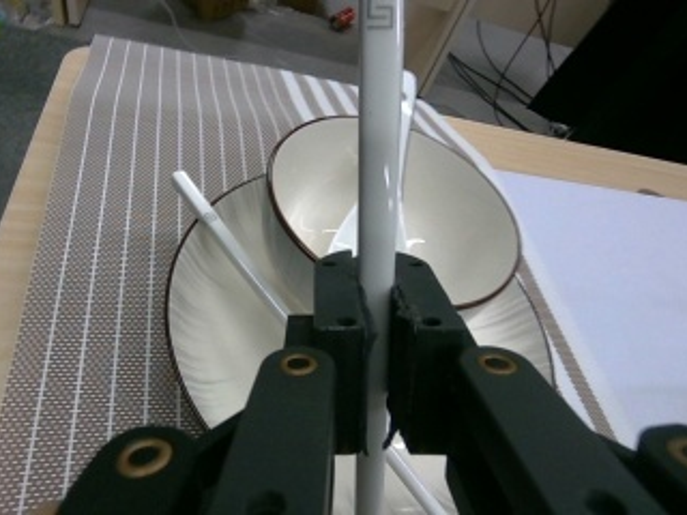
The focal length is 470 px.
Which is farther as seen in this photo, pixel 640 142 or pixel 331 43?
pixel 331 43

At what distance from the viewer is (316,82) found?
1.383 feet

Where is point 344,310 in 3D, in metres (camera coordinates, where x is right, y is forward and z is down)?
(0.000, 0.084, 0.010)

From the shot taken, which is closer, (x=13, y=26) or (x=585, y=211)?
(x=585, y=211)

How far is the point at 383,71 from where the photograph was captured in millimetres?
84

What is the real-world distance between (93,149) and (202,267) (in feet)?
0.386

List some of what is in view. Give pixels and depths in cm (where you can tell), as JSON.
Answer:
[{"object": "bowl", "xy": [456, 213], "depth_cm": 23.8}, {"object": "white chopstick", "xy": [374, 162]}]

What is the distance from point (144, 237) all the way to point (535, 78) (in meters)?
2.115

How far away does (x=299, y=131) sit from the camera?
210mm

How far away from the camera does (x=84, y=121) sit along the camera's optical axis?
0.903 feet

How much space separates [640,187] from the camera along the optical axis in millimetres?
493

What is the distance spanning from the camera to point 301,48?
5.805 ft

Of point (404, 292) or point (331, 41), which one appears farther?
point (331, 41)

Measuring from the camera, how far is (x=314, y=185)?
23.0cm

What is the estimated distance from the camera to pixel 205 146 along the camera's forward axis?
0.962 feet

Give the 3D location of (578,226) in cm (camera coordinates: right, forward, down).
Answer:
(18.4, 37.0, -2.4)

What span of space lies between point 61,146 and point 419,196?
202mm

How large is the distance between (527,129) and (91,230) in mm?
1978
